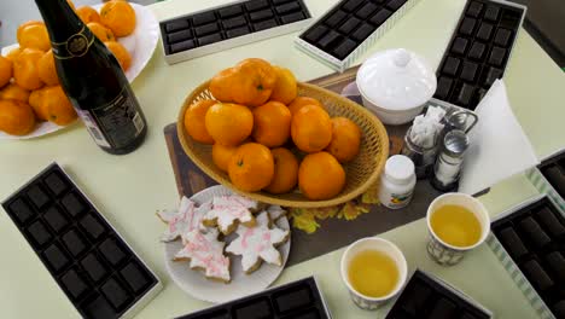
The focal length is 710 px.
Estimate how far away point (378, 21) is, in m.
1.133
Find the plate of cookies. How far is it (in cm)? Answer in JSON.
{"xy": [225, 244], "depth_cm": 92.7}
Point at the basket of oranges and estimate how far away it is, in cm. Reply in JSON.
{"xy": [281, 138], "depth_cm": 94.8}
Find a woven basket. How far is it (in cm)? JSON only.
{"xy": [333, 106], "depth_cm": 101.6}
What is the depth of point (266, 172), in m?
0.904
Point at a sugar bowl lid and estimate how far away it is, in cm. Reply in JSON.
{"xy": [396, 80], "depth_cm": 99.1}
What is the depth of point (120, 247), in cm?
92.7
